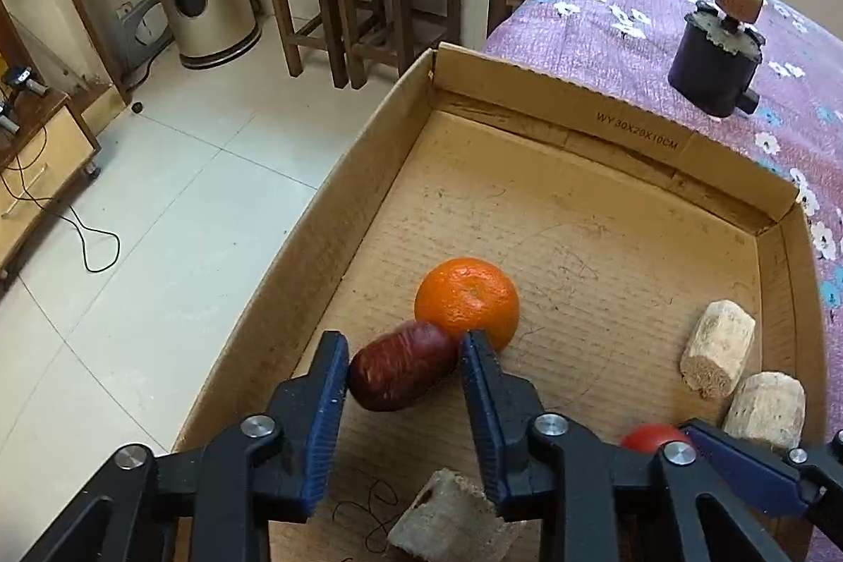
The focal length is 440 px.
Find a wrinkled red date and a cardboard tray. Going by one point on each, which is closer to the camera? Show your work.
Wrinkled red date: pixel (407, 362), depth ≈ 10.9 cm
Cardboard tray: pixel (619, 218), depth ≈ 17.8 cm
Compare the depths: 10.9 < 17.8
Closer to the camera: wrinkled red date
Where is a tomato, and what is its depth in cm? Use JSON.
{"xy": [645, 438], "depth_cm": 10.7}
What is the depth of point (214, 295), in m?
1.020
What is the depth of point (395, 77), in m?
1.459
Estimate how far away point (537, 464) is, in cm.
7.0
